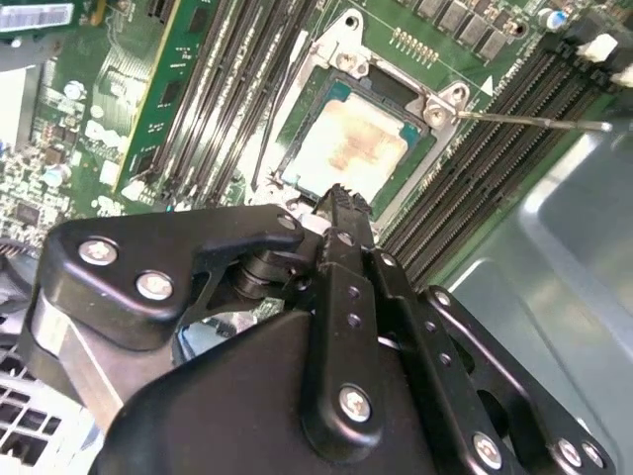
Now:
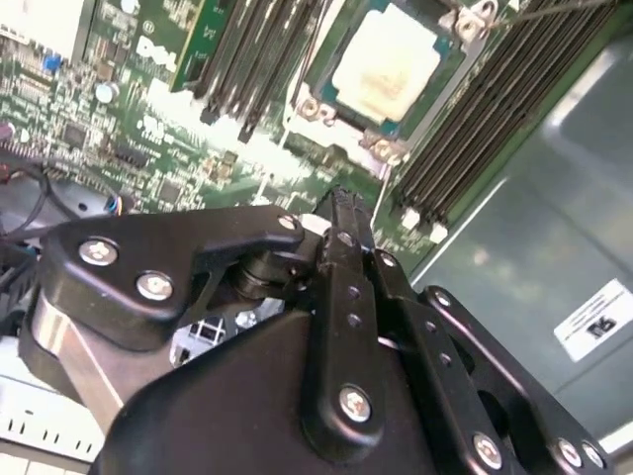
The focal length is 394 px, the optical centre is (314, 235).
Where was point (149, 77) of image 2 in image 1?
[101, 159]
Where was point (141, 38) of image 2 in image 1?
[90, 122]
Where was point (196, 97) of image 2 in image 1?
[149, 183]
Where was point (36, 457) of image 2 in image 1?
out of view
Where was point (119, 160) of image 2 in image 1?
hidden
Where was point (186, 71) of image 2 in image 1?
[132, 166]
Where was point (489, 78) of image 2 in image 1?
[462, 162]
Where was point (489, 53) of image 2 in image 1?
[461, 138]
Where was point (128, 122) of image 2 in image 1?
[82, 201]
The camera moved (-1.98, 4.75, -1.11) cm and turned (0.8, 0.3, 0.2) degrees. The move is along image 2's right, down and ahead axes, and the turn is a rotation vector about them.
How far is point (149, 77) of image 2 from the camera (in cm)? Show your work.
Match in image 1: (101, 159)
Lens distortion: small
Without the rotation = (101, 159) rotated by (-0.8, -0.3, -0.2) degrees = (99, 165)
Disparity in y = 165 - 77 = 88 px
Pixels from centre = 165 - 235 = -70 px
Depth = (focal length * move down - pixels from centre * move ahead) / disparity = (394 * 4.75 - (-70) * (-1.11)) / 88 = (1871.5 - 77.7) / 88 = 1793.8 / 88 = 20.4 cm
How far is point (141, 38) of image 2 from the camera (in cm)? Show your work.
Match in image 1: (90, 122)
Lens distortion: small
Without the rotation = (90, 122) rotated by (-0.8, -0.3, -0.2) degrees = (88, 128)
Disparity in y = 128 - 38 = 90 px
Pixels from centre = 128 - 235 = -107 px
Depth = (focal length * move down - pixels from centre * move ahead) / disparity = (394 * 4.75 - (-107) * (-1.11)) / 90 = (1871.5 - 118.77) / 90 = 1752.73 / 90 = 19.5 cm
